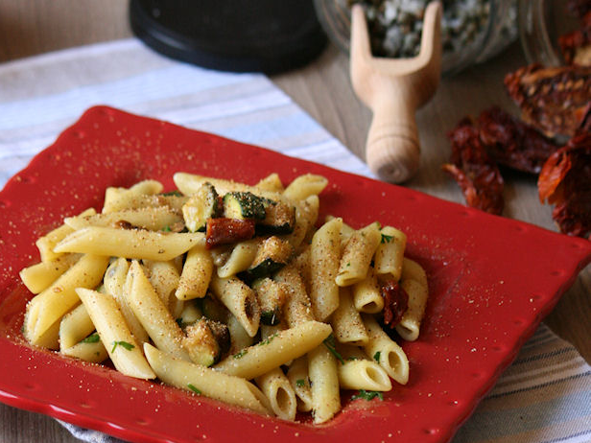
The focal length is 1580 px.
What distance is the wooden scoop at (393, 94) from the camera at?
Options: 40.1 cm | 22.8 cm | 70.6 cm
70.6 cm

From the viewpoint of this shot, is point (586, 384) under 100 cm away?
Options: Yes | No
Yes

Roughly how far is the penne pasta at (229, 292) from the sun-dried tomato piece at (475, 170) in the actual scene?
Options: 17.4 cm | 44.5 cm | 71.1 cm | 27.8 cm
17.4 cm

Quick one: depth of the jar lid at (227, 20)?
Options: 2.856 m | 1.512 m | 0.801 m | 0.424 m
0.801 m

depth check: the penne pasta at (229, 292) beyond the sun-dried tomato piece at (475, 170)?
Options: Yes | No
No

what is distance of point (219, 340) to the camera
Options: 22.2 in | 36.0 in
22.2 in

